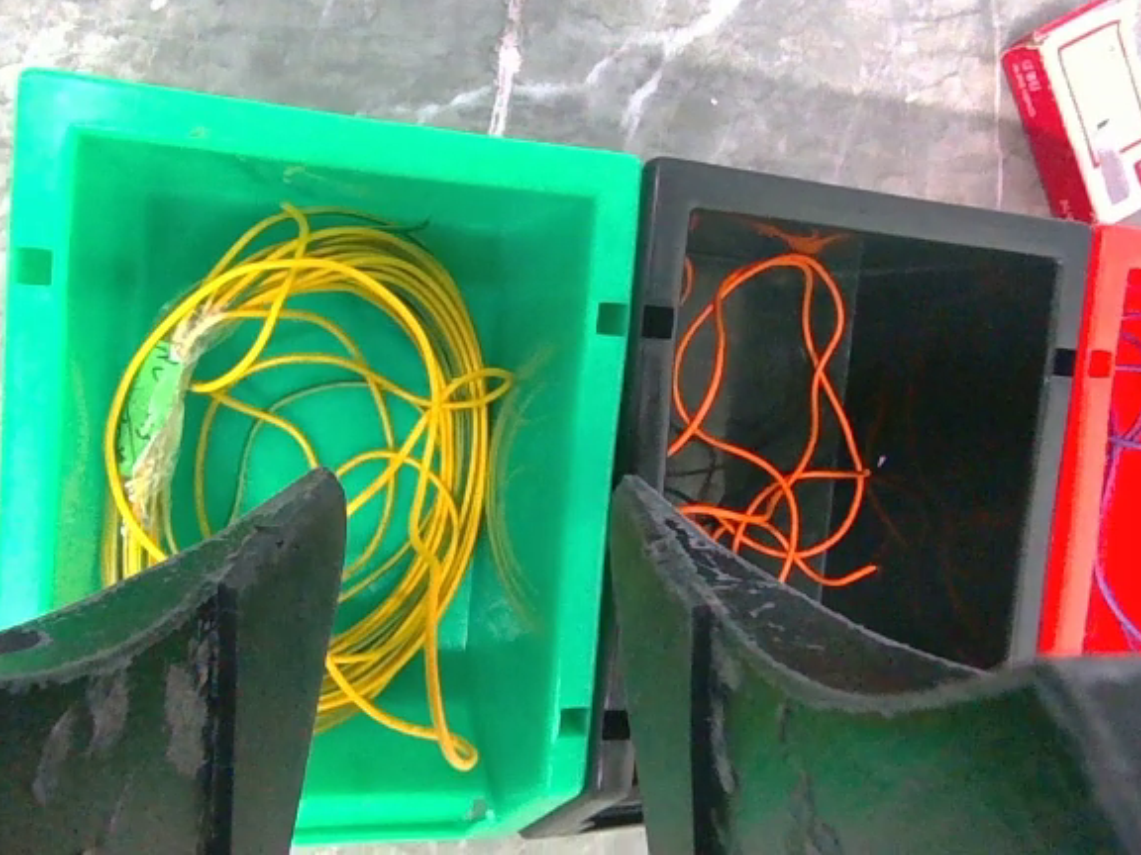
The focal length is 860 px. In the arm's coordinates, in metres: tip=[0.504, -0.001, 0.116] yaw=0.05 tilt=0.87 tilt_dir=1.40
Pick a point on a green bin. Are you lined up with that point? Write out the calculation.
Green bin: at (539, 206)
Going straight down, the gripper lands at: (406, 432)
Offset right in the picture ≈ 0.023 m
Offset up in the picture ≈ 0.057 m
Picture right, in the arm's axes = (cos(yaw), sin(yaw)) = (cos(0.05), sin(0.05)) = (0.999, 0.050)
Picture up, in the arm's axes = (-sin(yaw), cos(yaw)) = (-0.050, 0.999)
Move = offset right × picture right + offset up × picture up = 0.023 × (0.999, 0.050) + 0.057 × (-0.050, 0.999) = (0.020, 0.058) m
Goal = tip + move = (0.504, -0.001) + (0.020, 0.058) = (0.524, 0.057) m
Distance to move = √(0.020² + 0.058²) = 0.061 m
Lined up (within 0.02 m)? 0.061 ≥ 0.02, so no
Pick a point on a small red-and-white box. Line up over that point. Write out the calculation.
Small red-and-white box: at (1076, 78)
Going straight down, the gripper lands at: (406, 432)
Offset right in the picture ≈ 0.221 m
Offset up in the picture ≈ 0.116 m
Picture right, in the arm's axes = (cos(yaw), sin(yaw)) = (cos(0.05), sin(0.05)) = (0.999, 0.050)
Picture up, in the arm's axes = (-sin(yaw), cos(yaw)) = (-0.050, 0.999)
Move = offset right × picture right + offset up × picture up = 0.221 × (0.999, 0.050) + 0.116 × (-0.050, 0.999) = (0.215, 0.127) m
Goal = tip + move = (0.504, -0.001) + (0.215, 0.127) = (0.719, 0.126) m
Distance to move = √(0.215² + 0.127²) = 0.250 m
Already lined up (within 0.02 m)? 0.250 ≥ 0.02, so no
